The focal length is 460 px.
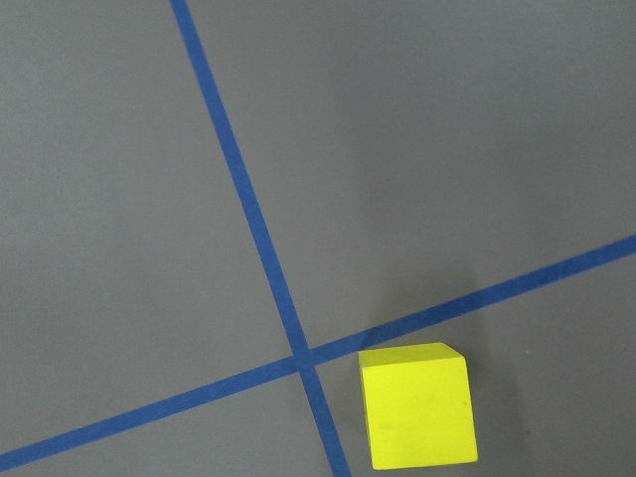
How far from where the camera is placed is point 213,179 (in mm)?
284

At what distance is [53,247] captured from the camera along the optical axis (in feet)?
0.936

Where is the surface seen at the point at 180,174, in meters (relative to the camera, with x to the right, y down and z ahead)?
(-0.085, -0.041, 0.285)

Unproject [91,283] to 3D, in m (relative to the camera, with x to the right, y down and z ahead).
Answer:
(-0.139, 0.027, 0.283)

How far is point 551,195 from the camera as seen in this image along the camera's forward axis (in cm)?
27.6

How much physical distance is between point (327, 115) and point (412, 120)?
52 millimetres

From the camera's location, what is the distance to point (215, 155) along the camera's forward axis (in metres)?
0.285

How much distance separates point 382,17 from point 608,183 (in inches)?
6.73

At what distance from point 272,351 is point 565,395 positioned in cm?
17.4

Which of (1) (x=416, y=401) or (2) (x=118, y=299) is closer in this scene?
(1) (x=416, y=401)

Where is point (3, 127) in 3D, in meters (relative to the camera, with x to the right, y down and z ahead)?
(-0.200, -0.072, 0.291)

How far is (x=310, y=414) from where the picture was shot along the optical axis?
0.896 feet

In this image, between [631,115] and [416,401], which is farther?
[631,115]

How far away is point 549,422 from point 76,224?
308 mm

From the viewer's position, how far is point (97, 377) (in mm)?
279

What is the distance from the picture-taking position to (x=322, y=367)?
0.899 ft

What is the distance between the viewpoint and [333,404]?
27.3 cm

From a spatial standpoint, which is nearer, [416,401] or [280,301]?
[416,401]

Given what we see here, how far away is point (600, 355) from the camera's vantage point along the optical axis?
0.270 metres

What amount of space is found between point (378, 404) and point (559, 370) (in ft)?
0.402

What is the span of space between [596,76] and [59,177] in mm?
337
